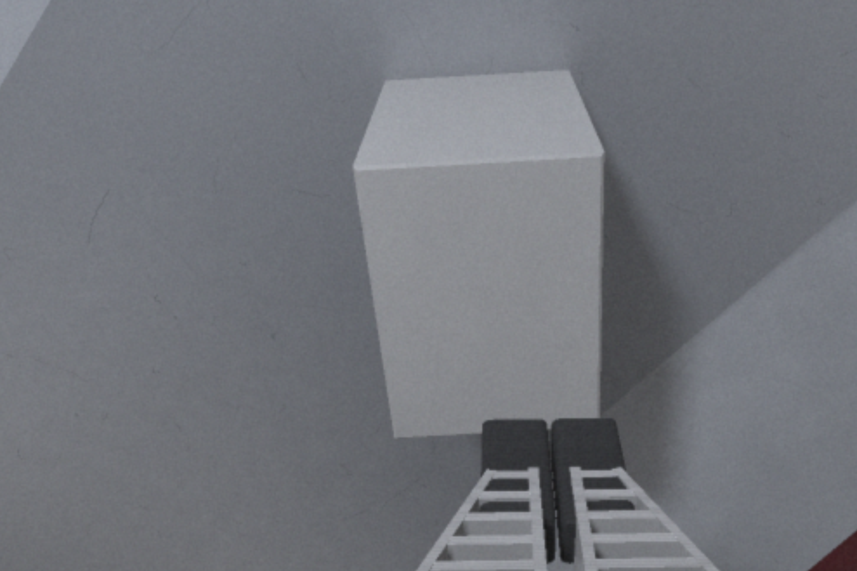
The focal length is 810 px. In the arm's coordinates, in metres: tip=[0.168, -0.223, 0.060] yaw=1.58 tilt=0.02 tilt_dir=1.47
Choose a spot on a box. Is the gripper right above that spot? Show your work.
Box: pixel (484, 249)
Where the gripper would land: (526, 267)
Offset right in the image ≈ -0.010 m
Offset up in the image ≈ 0.005 m
Image right, in the arm's axes = (cos(yaw), sin(yaw)) = (cos(1.58), sin(1.58)) = (-0.009, 1.000)
Image up, in the arm's axes = (-sin(yaw), cos(yaw)) = (-1.000, -0.009)
Move = offset right × image right + offset up × image up = -0.010 × (-0.009, 1.000) + 0.005 × (-1.000, -0.009) = (-0.005, -0.010) m
Target = tip + move = (0.168, -0.223) + (-0.005, -0.010) = (0.163, -0.233) m
Distance to move = √((-0.005)² + (-0.010)²) = 0.011 m
Lined up (within 0.02 m)? 0.011 < 0.02, so yes
